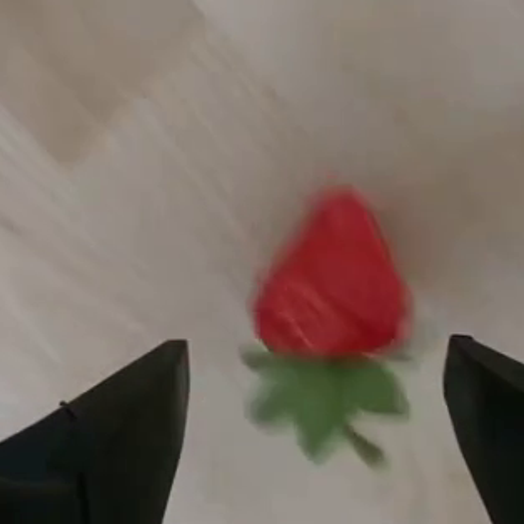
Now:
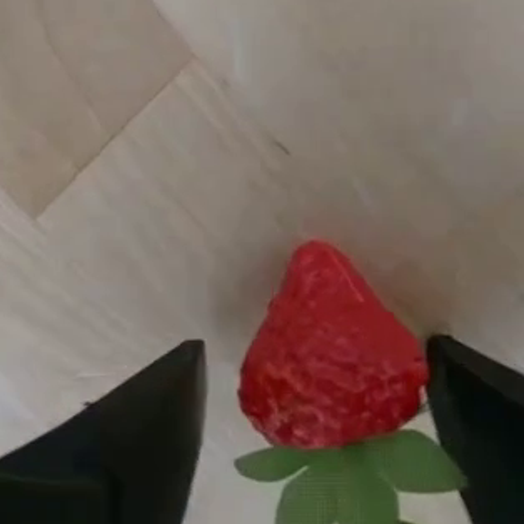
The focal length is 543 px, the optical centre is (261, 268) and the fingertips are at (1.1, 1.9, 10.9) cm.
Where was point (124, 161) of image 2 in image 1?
[146, 117]
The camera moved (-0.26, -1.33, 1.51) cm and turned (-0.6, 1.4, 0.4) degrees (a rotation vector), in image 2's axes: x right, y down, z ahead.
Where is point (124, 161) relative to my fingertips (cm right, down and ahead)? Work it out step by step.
In image 1: (146, 117)
Lens distortion: small
Without the rotation = (146, 117) rotated by (0.6, -1.4, -0.4) degrees = (131, 111)
Parallax in y = 111 - 161 = -50 px
Pixels from centre = 111 - 268 = -157 px
Depth = (focal length * move down - pixels from centre * move ahead) / parallax = (543 * (-1.33) - (-157) * 1.51) / (-50) = (-722.19 - (-237.07)) / (-50) = -485.12 / (-50) = 9.7 cm
Right of the camera = (x - centre x) * depth / focal length = (124 - 261) * 9.7 / 543 = -2.4 cm
Down from the camera = (y - centre y) * depth / focal length = (161 - 268) * 9.7 / 543 = -1.9 cm
Offset = (right, down, depth) - fingertips = (-2.4, -1.9, 9.7) - (1.1, 1.9, 10.9) = (-3.5, -3.8, -1.2) cm
Would the fingertips close on that exact spot? no
